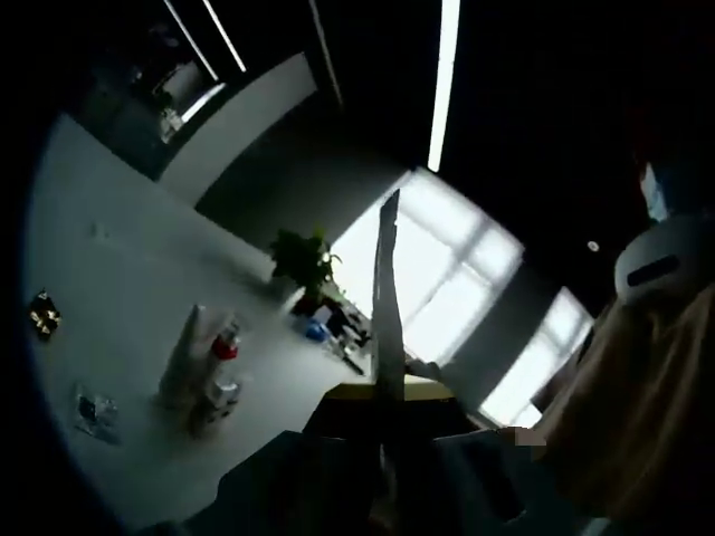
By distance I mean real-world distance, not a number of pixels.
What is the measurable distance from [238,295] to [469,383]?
2.150 meters

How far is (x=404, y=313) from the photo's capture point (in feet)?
7.595

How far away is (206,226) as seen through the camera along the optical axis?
0.897 m

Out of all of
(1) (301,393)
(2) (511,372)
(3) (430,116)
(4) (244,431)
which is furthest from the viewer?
(3) (430,116)

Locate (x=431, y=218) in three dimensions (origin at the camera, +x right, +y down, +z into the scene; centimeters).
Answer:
(56.1, -61.3, 249.1)

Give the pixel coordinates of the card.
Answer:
(387, 302)

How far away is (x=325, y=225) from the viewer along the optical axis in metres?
2.510

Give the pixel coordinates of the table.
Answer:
[123,257]

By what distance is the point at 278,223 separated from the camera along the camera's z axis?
2.507 m

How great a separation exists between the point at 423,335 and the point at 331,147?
97.90 inches

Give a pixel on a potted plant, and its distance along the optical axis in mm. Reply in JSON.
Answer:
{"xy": [302, 262], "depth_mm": 1012}

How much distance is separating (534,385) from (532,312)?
0.819 metres

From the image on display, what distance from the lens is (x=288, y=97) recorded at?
2069mm

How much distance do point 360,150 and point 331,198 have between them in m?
0.765

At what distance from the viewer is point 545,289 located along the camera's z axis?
216.2cm

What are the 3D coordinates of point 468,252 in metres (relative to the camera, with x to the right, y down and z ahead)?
(0.931, -0.229, 2.372)

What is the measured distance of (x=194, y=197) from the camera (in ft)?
6.711

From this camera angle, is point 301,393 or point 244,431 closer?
point 244,431

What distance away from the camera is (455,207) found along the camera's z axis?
8.198 ft

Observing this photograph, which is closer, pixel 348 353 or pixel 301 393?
pixel 301 393
